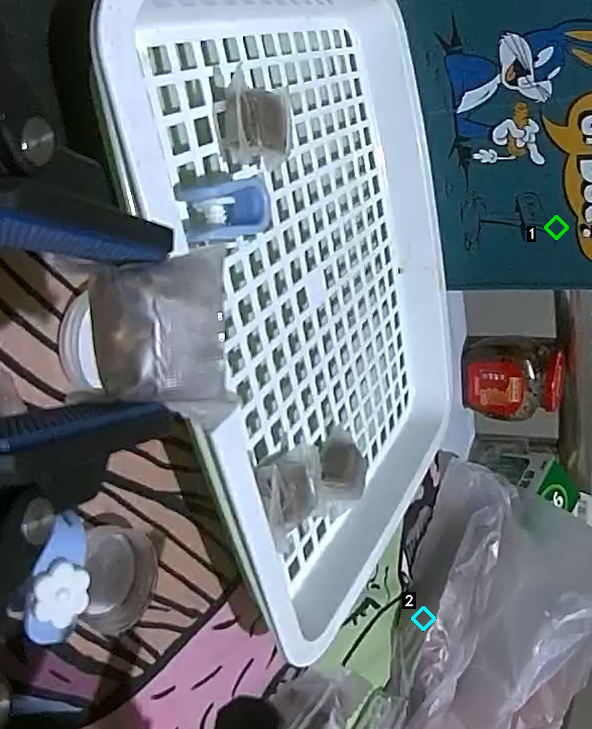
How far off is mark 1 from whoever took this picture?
About 19 inches.

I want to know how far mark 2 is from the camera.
Estimated at 19 inches.

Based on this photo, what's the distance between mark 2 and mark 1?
It's about 14 inches.

